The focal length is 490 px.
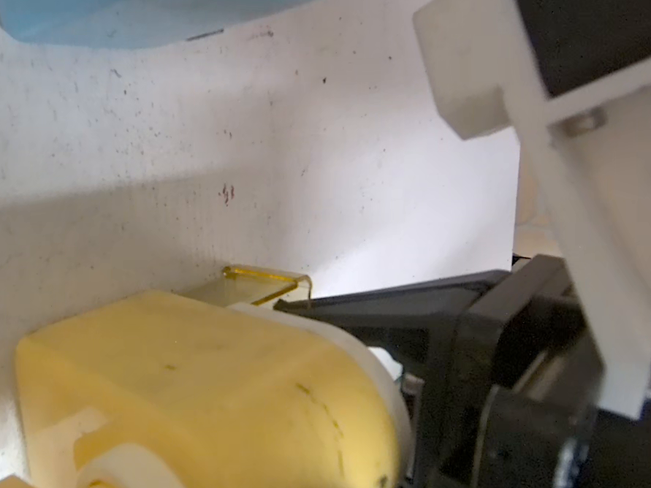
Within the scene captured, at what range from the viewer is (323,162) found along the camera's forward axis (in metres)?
0.233

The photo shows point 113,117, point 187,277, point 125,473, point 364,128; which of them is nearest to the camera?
point 125,473

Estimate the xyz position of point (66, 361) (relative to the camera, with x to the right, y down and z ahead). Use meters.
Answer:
(-0.061, 0.026, 0.104)

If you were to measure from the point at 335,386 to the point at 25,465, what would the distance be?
0.090m

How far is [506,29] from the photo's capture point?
0.422 ft

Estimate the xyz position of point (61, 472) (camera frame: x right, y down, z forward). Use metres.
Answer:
(-0.067, 0.055, 0.111)

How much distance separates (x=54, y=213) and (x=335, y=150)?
5.78 inches

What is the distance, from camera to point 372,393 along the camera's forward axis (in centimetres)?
11.3

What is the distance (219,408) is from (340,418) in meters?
0.026

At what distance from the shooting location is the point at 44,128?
0.115 metres

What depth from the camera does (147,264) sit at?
5.88 inches

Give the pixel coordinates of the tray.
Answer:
(259,283)

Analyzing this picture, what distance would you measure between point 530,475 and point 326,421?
38mm

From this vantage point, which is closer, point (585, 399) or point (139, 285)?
point (585, 399)

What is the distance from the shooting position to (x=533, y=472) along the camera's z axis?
0.104 metres

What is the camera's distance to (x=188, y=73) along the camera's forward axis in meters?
0.156

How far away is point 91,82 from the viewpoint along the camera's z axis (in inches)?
4.94

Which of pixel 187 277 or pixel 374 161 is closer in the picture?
pixel 187 277

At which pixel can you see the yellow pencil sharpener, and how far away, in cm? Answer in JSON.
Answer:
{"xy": [220, 400], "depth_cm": 9.3}
